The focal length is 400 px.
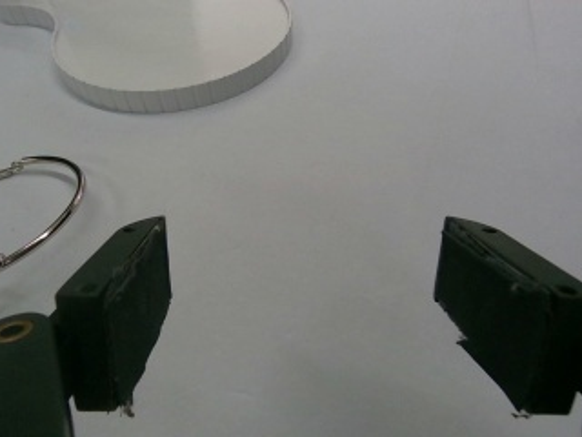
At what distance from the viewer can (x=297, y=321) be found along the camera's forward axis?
0.157 metres

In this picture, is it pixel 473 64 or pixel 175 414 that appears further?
pixel 473 64

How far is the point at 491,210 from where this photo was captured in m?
0.193

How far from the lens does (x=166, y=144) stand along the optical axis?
0.713 feet

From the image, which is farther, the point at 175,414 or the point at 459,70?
the point at 459,70

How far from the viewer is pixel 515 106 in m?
0.240

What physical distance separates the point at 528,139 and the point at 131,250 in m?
0.224

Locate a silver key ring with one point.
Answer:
(0, 223)

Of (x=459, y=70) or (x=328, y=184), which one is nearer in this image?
(x=328, y=184)

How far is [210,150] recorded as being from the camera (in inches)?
8.46

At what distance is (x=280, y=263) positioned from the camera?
0.567 ft

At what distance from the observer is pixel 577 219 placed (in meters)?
0.191

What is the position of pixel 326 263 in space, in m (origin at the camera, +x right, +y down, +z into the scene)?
(0.015, 0.019, 0.173)

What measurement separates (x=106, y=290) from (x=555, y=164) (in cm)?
22.7

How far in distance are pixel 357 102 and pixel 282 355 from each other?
0.521ft

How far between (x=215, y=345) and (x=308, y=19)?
25.6cm

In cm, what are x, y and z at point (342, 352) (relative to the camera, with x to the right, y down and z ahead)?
(1.9, 5.0, 15.0)

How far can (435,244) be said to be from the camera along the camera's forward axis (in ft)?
0.590
